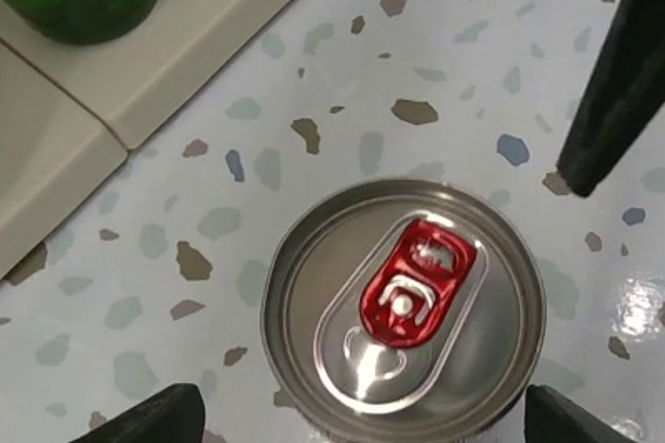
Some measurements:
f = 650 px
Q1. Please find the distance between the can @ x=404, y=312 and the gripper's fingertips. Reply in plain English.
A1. Distance from the claw tips to the can @ x=404, y=312 is estimated at 3.9 centimeters.

